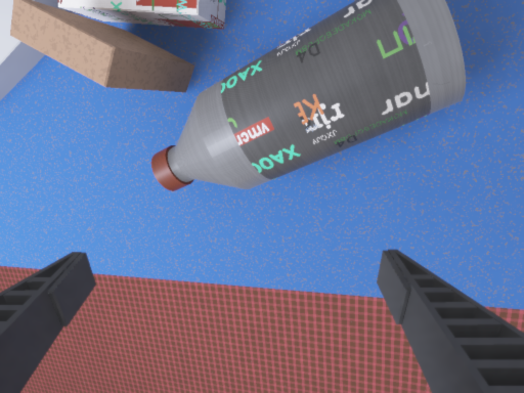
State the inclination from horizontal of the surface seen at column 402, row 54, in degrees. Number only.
5

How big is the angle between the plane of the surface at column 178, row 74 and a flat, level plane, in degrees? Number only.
90

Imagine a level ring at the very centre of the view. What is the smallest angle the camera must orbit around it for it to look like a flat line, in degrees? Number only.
67

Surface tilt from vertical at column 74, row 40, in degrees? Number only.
90

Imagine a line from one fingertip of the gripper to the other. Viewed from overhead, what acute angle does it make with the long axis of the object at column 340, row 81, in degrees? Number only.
25

